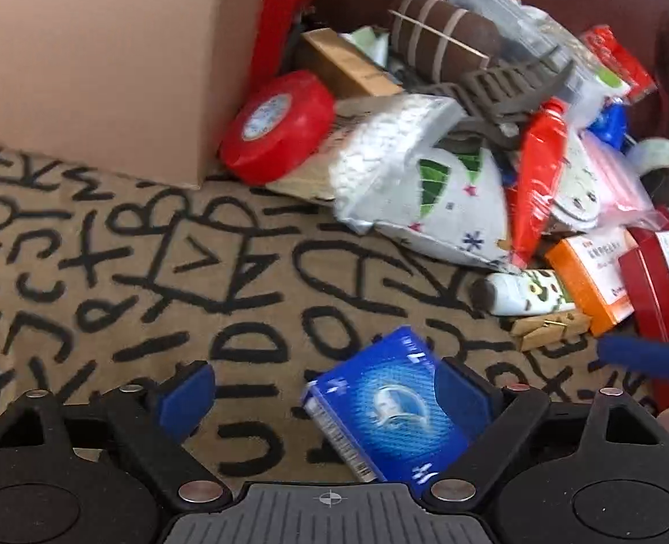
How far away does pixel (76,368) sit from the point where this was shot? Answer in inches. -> 6.1 in
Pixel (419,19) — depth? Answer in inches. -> 11.3 in
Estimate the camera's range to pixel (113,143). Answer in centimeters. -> 21.0 cm
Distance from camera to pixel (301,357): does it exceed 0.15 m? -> yes
